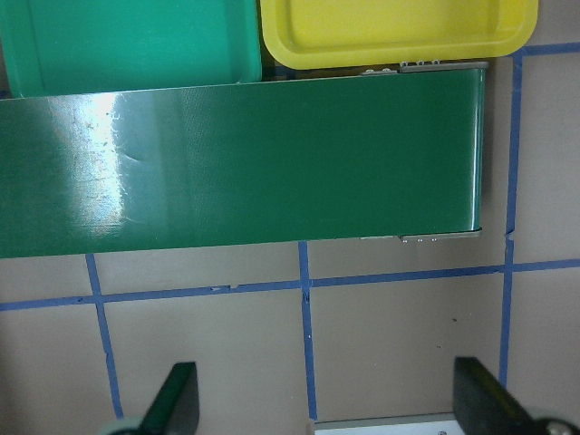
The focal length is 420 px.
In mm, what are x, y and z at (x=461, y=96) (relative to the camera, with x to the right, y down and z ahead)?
(153, -109, 379)

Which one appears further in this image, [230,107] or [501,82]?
[501,82]

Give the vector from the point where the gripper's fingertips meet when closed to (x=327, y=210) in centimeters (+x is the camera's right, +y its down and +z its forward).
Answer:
(2.2, -6.4, 24.1)

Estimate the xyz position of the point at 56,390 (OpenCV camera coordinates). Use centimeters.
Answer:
(-29.6, 21.7, 52.8)

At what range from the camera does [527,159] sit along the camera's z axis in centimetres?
46.3

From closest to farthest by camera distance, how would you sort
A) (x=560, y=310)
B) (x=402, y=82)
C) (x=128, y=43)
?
(x=402, y=82), (x=128, y=43), (x=560, y=310)

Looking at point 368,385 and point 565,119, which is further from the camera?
point 368,385

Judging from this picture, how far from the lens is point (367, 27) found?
1.410ft

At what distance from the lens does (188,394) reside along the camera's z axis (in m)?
0.13

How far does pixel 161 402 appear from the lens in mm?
118

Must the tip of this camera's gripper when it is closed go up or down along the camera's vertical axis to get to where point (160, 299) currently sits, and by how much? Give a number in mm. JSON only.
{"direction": "down", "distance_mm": 40}

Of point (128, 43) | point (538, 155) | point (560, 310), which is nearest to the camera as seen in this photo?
point (128, 43)

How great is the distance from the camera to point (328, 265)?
1.612ft

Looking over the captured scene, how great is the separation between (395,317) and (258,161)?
259 mm

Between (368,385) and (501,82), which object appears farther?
(368,385)

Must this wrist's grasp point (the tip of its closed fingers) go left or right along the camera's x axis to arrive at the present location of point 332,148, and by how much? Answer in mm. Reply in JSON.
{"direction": "right", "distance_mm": 25}

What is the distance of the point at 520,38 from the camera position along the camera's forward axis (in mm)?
405

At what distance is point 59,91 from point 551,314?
61.4 centimetres

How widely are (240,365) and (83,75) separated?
0.37 metres

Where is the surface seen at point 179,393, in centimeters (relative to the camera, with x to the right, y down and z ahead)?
(-3.3, 5.2, 12.4)

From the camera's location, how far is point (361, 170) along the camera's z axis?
1.293ft

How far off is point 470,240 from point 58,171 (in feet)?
1.44

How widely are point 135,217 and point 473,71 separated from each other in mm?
338

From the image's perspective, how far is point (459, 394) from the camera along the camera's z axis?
0.460 feet

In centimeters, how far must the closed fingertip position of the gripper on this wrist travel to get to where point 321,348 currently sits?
37.1

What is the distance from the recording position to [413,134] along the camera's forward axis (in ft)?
1.27

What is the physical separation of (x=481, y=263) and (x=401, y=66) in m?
0.24
